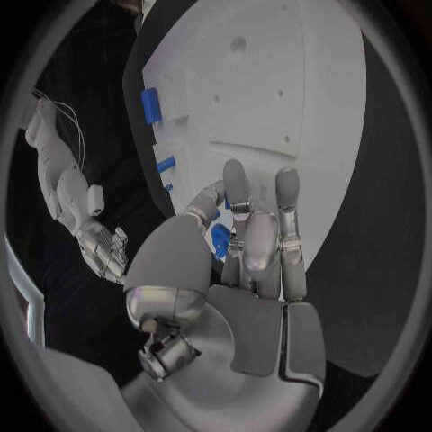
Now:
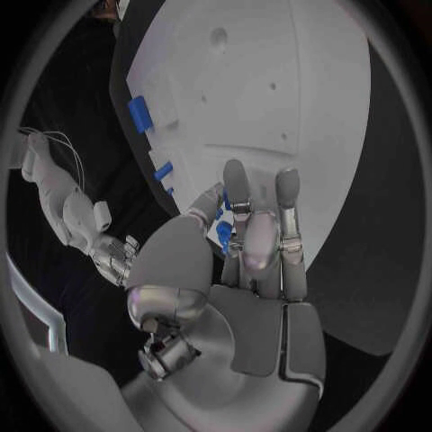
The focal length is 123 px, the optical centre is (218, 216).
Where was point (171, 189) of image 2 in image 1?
[170, 185]
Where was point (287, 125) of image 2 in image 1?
[290, 129]
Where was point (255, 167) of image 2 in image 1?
[256, 168]
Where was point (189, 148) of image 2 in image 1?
[195, 144]
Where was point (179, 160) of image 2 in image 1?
[182, 156]
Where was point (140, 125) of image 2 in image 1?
[149, 116]
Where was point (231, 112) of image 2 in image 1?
[240, 113]
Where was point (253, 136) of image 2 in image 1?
[258, 137]
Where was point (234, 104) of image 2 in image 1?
[244, 106]
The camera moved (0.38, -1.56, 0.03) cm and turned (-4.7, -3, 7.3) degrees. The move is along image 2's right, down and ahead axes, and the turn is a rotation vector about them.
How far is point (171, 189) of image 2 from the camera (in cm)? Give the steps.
In image 1: (170, 185)
Lens distortion: too large to triangulate
Estimated depth ~ 26.8 cm
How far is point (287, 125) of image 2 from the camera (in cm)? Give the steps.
In image 1: (290, 129)
Lens distortion: too large to triangulate
Estimated depth ~ 6.7 cm
